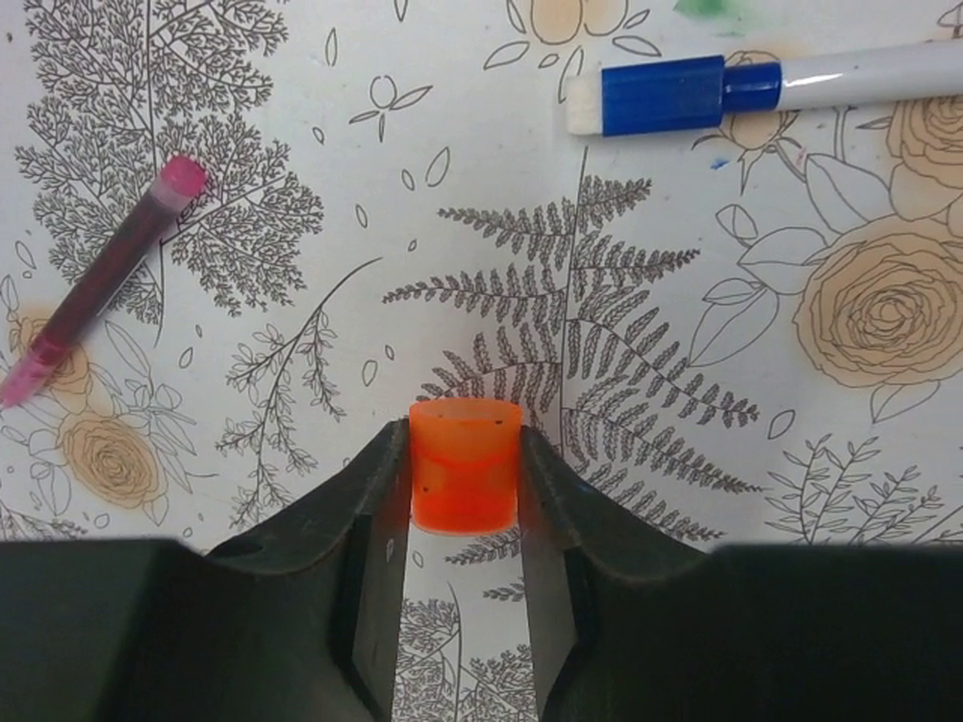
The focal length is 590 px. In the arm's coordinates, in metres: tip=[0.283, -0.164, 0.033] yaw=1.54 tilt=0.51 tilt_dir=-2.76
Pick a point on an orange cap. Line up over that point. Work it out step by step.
Orange cap: at (467, 464)
Where the gripper would land: (464, 437)
Error right in the picture ≈ 0.004 m
Error up in the picture ≈ 0.000 m
Picture right, in the arm's axes = (cos(yaw), sin(yaw)) = (cos(1.54), sin(1.54)) = (0.031, 1.000)
Picture up, in the arm's axes = (-sin(yaw), cos(yaw)) = (-1.000, 0.031)
Move = error right · picture right + error up · picture up = 0.004 · (0.031, 1.000) + 0.000 · (-1.000, 0.031) = (0.000, 0.004) m
New position = tip + move = (0.283, -0.164) + (0.000, 0.004) = (0.283, -0.160) m
Length of the move = √(0.000² + 0.004²) = 0.004 m
Lined up before moving (within 0.02 m)? 0.004 < 0.02, so yes
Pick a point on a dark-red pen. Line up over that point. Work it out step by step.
Dark-red pen: at (104, 277)
Where the gripper would land: (464, 437)
Error right in the picture ≈ -0.107 m
Error up in the picture ≈ 0.033 m
Picture right, in the arm's axes = (cos(yaw), sin(yaw)) = (cos(1.54), sin(1.54)) = (0.031, 1.000)
Picture up, in the arm's axes = (-sin(yaw), cos(yaw)) = (-1.000, 0.031)
Move = error right · picture right + error up · picture up = -0.107 · (0.031, 1.000) + 0.033 · (-1.000, 0.031) = (-0.036, -0.106) m
New position = tip + move = (0.283, -0.164) + (-0.036, -0.106) = (0.247, -0.270) m
Length of the move = √((-0.036)² + (-0.106)²) = 0.112 m
Lined up before moving (within 0.02 m)? 0.112 ≥ 0.02, so no
